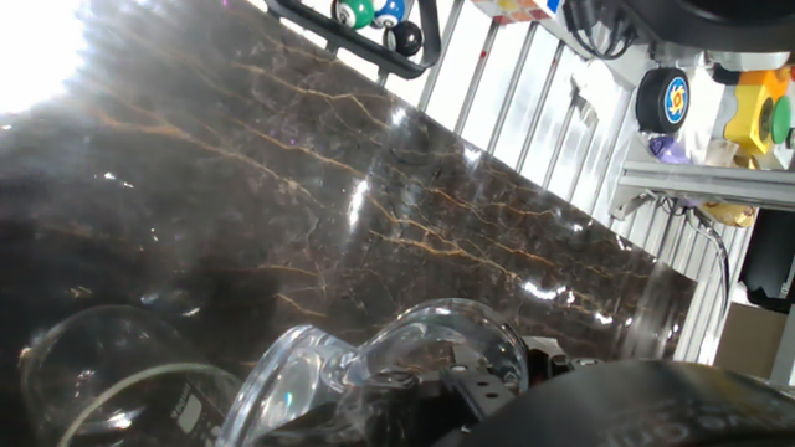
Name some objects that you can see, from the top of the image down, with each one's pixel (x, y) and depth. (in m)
- black billiard ball: [405, 37], 0.396 m
- yellow toy: [747, 112], 0.700 m
- brown cardboard box: [750, 338], 1.852 m

